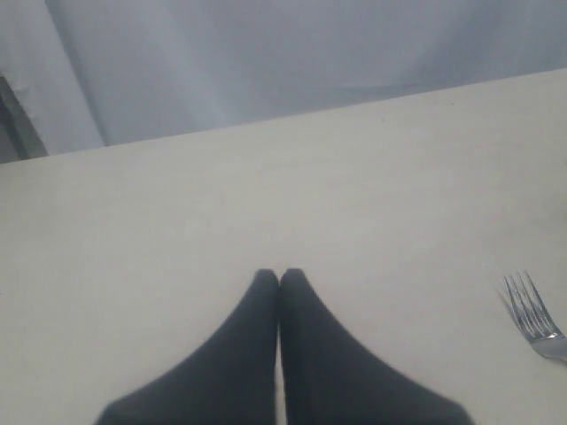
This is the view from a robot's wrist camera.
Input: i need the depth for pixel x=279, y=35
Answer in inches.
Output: Close to 28.6 in.
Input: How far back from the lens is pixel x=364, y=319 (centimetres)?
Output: I'd say 33.9 cm.
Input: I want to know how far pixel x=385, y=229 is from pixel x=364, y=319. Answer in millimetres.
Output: 112 mm
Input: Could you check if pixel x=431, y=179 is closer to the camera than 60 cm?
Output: Yes
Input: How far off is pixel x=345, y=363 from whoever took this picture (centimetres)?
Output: I'd estimate 7.0 cm.
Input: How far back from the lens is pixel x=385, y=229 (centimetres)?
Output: Estimated at 42.5 cm.
